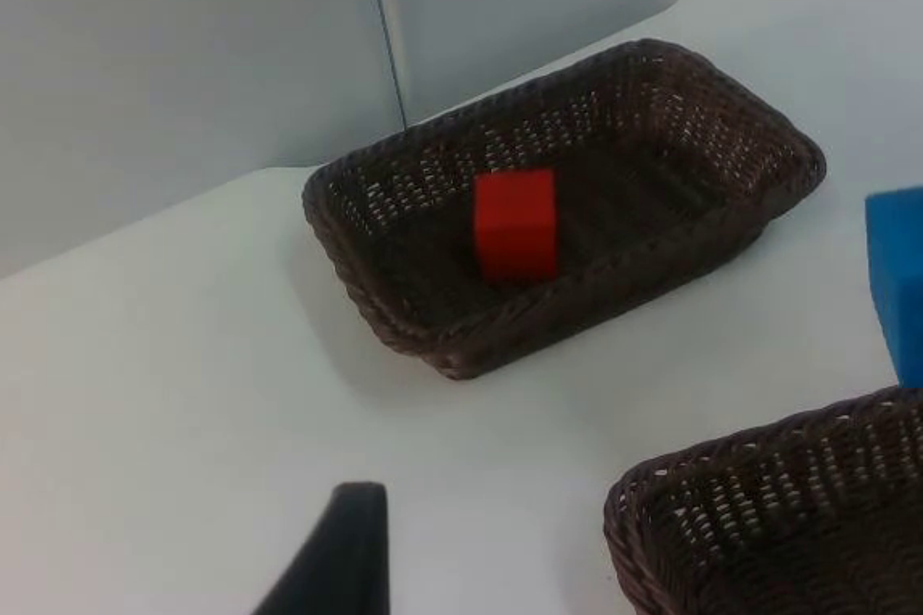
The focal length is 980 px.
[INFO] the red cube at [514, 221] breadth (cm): 5.1
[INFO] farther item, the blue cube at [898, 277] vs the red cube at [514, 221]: red cube
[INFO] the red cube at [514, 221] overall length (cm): 7.3
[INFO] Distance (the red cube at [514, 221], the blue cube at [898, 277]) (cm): 28.8
